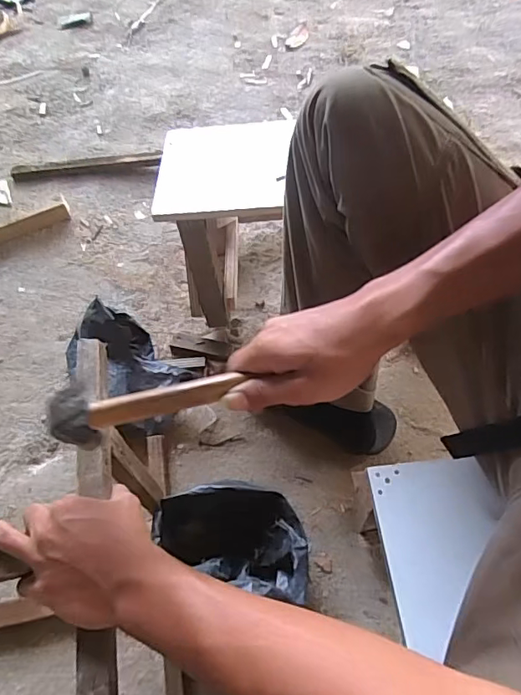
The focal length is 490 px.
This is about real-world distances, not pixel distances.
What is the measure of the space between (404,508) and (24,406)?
0.644 metres

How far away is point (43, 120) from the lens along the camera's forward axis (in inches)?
47.96

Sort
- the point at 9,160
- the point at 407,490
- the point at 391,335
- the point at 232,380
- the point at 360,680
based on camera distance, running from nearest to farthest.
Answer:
the point at 360,680 < the point at 391,335 < the point at 232,380 < the point at 407,490 < the point at 9,160

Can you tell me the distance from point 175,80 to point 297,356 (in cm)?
122.8

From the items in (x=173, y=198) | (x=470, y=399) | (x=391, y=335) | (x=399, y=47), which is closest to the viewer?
(x=391, y=335)

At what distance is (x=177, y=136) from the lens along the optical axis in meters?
0.776

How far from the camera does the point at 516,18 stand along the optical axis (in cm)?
131.8

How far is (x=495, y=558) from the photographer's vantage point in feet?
1.330

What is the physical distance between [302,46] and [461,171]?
3.711 feet

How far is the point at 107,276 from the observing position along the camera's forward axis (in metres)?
0.960

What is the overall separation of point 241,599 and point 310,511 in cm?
43.1

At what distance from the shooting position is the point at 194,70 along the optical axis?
129.3cm

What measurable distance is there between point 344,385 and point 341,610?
1.508 ft

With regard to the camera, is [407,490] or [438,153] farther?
[407,490]

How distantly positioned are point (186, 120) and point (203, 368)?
2.351ft

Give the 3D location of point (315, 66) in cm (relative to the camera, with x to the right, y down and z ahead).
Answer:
(14.7, -76.4, 125.1)

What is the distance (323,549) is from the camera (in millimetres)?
710

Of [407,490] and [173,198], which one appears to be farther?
[173,198]

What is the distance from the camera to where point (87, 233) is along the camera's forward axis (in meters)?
1.014

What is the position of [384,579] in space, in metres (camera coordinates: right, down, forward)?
(0.165, 0.306, 0.687)

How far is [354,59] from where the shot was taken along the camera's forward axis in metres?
1.277

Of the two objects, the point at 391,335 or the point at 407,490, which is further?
the point at 407,490

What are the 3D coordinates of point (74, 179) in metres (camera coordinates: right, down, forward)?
(-0.431, -0.393, 1.081)
